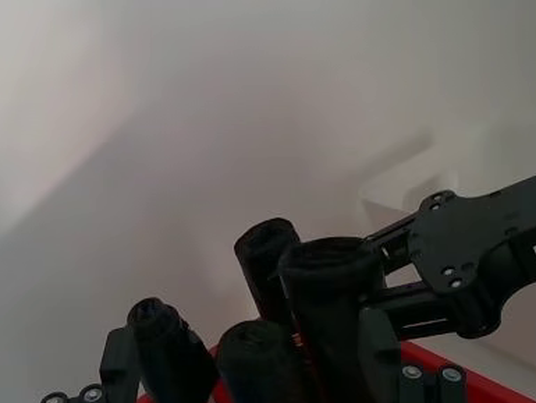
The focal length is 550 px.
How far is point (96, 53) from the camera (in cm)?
45.8
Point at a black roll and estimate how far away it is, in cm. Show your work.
Position in the image: (266, 386)
Opposite edges: (233, 402), (306, 378)
Size in pixels = sqrt((306 - 233)^2 + (402 - 378)^2) = 77 px
Real size: about 3.7 cm
Distance from the camera = focal length * real size / size in pixels = 550 * 3.7 / 77 = 26.4 cm
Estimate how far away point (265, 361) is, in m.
0.249
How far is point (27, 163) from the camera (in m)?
0.441
